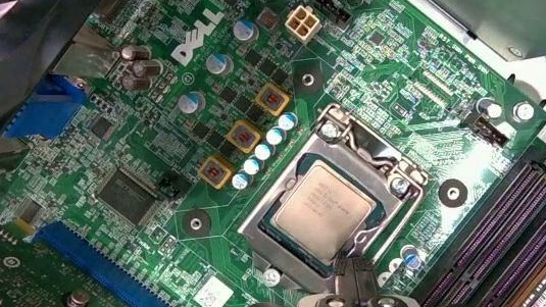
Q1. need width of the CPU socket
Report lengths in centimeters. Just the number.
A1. 5

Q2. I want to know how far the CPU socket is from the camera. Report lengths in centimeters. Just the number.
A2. 16

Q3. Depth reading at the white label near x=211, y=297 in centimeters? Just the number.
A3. 17

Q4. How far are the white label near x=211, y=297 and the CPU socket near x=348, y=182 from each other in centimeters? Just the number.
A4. 8

